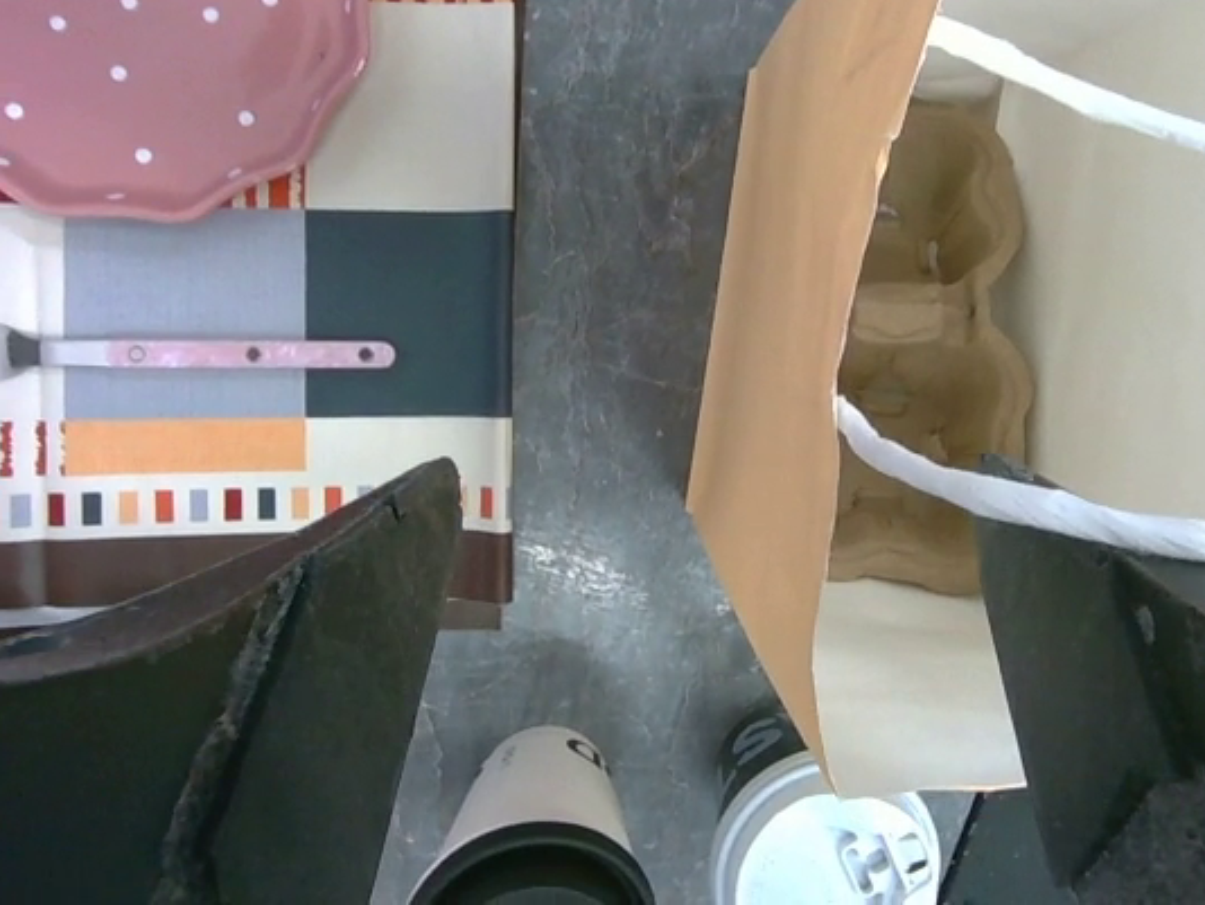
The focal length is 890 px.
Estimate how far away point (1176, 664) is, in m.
0.08
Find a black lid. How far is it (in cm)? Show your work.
Location: (533, 860)
Edge pixels: (436, 864), (637, 864)
Apparent span = 637 − 436 = 201 px
Physical span ≈ 6.8 cm
Depth = focal length × physical span ÷ apparent span = 890 × 6.8 ÷ 201 = 30.1 cm
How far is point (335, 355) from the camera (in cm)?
38.6
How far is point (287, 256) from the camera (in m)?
0.39
